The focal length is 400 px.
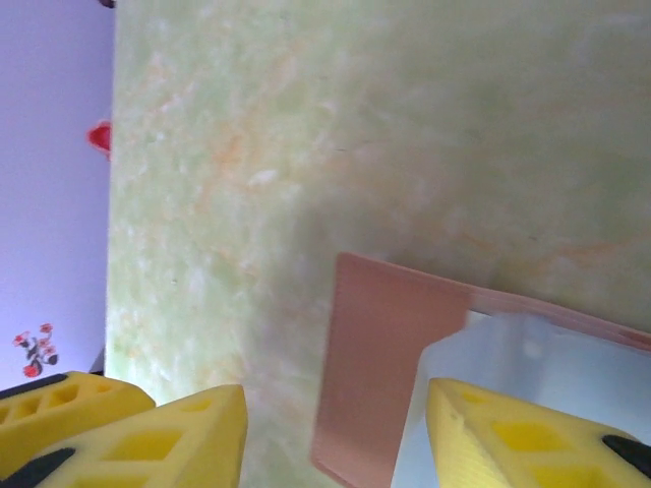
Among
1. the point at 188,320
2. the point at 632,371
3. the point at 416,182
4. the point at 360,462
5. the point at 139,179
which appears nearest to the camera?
the point at 632,371

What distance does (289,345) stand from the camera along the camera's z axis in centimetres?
22.5

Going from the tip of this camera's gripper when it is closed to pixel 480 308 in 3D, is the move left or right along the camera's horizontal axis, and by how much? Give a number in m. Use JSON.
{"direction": "right", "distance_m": 0.054}

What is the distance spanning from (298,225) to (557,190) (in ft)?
0.421

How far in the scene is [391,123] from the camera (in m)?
0.171

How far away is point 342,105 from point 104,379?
6.22 inches

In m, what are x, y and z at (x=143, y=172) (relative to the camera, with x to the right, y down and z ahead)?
(-0.176, -0.069, 0.376)

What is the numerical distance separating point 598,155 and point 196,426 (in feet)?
0.424

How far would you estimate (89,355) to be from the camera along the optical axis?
0.537 m

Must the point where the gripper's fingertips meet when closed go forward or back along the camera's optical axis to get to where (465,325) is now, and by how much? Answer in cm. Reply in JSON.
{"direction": "forward", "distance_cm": 5.6}

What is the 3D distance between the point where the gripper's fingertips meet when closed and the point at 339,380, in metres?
0.109

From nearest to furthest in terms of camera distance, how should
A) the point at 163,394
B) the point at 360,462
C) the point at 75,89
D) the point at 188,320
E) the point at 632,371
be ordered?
the point at 632,371 < the point at 360,462 < the point at 188,320 < the point at 163,394 < the point at 75,89

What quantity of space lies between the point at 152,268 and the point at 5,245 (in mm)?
229

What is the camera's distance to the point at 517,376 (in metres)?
0.131

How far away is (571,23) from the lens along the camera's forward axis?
0.122 m

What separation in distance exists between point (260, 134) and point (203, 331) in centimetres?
15.4

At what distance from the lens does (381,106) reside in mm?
175

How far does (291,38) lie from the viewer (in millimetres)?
218

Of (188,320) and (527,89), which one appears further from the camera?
(188,320)

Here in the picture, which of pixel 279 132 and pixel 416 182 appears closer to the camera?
pixel 416 182

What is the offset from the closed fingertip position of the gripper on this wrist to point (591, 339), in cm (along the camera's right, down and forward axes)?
(7.7, -0.8, 2.4)

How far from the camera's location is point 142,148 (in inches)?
14.85

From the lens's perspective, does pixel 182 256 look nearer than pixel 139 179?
Yes

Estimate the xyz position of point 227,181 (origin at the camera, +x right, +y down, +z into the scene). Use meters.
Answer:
(-0.069, -0.043, 0.269)

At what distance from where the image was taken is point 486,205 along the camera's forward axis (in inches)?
5.60

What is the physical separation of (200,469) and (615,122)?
13.7 centimetres

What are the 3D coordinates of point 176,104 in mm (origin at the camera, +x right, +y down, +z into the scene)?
(-124, -115, 322)
